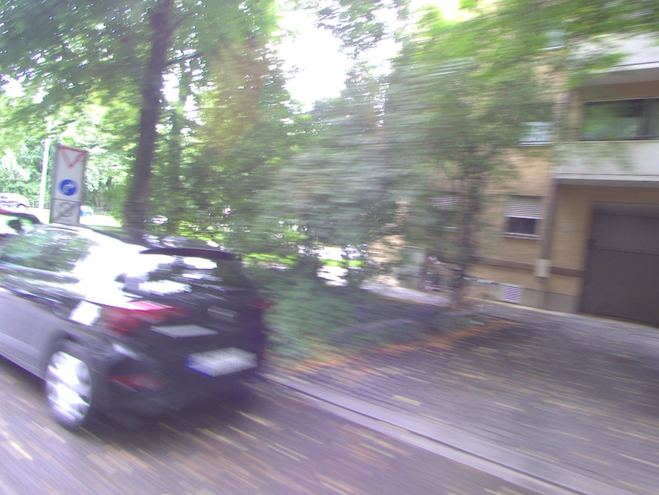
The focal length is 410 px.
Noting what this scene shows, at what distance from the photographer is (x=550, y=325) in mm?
9245

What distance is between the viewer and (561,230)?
38.2 ft

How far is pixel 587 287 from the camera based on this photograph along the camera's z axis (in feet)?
45.7

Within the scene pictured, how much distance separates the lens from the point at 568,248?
454 inches

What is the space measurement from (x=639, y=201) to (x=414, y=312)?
766 centimetres

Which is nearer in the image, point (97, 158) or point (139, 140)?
point (139, 140)

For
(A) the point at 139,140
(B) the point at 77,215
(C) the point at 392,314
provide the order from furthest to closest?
(B) the point at 77,215, (A) the point at 139,140, (C) the point at 392,314

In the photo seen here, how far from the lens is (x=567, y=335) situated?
26.9 feet

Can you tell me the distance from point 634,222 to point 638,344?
716cm

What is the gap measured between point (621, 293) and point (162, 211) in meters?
15.1

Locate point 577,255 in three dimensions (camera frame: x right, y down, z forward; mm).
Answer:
(7189, 225, 11399)

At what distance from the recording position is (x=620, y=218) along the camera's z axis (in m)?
13.4

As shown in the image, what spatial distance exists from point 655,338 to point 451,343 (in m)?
5.82

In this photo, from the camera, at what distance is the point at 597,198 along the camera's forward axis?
11182 mm

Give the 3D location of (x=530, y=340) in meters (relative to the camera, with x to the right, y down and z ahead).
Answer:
(3.74, 1.67, 7.30)

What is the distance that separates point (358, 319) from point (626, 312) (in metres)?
11.6

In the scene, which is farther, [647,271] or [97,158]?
[97,158]

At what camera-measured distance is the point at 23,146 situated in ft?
43.5

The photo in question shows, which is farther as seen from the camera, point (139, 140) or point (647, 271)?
point (647, 271)

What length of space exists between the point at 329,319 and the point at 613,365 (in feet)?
15.1

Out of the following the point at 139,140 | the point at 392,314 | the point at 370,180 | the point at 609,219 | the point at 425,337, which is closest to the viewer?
the point at 370,180

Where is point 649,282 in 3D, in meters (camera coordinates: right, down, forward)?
(10.69, 1.12, 12.95)

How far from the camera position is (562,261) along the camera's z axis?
11.6 m
